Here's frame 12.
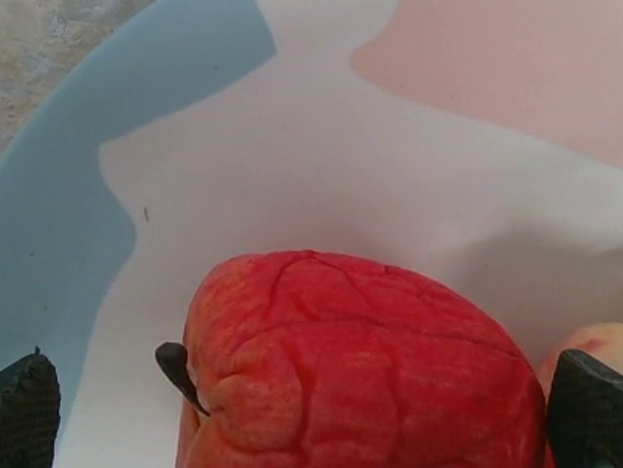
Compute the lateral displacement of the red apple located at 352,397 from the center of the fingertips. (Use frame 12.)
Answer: right by 0.006m
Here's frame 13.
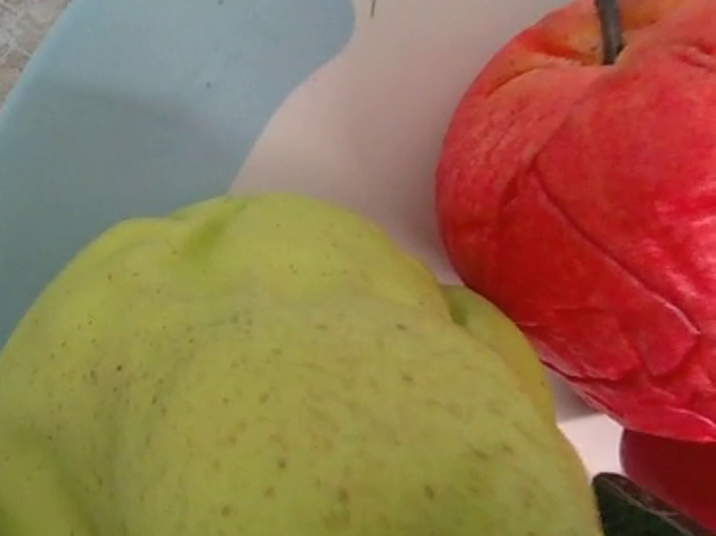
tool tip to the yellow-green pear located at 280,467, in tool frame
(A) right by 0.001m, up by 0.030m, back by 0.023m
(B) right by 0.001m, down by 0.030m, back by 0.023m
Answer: (A) right by 0.001m, up by 0.030m, back by 0.023m
